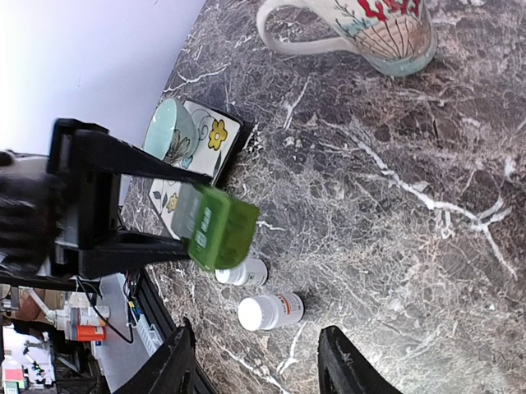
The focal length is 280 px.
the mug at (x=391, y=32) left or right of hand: right
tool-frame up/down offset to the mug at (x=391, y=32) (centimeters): 12 up
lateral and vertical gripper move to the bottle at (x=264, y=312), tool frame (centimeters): 1 right and 9 down
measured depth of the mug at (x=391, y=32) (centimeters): 16
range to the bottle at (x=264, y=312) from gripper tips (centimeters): 13
